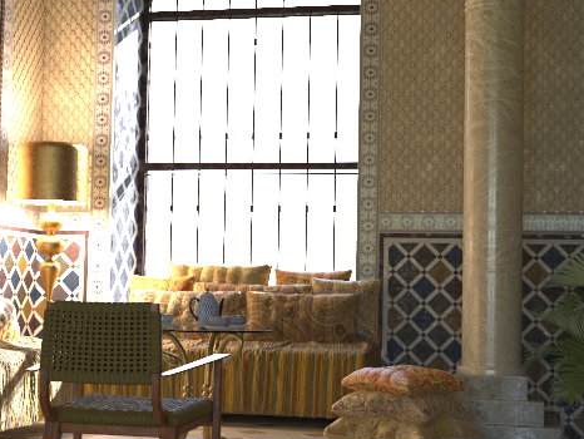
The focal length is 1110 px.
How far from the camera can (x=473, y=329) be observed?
10.7 m

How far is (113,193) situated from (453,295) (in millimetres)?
3987

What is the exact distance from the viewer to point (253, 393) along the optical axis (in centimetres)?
1061

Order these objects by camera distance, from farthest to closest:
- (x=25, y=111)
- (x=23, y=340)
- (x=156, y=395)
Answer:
(x=25, y=111)
(x=23, y=340)
(x=156, y=395)

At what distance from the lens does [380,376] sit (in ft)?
31.0

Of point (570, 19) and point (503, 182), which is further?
point (570, 19)

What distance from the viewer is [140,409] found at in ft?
19.0

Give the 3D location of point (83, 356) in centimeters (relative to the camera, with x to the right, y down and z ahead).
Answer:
(-106, 70, 563)

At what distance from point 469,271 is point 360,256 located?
1.45 metres

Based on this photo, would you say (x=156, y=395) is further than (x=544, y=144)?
No

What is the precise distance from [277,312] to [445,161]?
2.43 metres

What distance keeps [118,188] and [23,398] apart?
13.2ft

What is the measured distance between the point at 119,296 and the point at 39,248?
57.4 inches

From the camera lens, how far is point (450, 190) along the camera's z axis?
11730mm

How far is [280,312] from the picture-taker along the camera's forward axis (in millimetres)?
11194

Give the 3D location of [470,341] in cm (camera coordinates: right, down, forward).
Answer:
(173, 118, 1074)

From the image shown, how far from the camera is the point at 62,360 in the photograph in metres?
5.65

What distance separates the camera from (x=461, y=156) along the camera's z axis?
38.5ft

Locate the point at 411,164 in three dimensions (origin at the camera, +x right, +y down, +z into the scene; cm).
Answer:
(127, -58, 1184)

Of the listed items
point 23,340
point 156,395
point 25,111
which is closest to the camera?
point 156,395

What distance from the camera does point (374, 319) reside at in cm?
1131

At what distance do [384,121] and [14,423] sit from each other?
514 centimetres
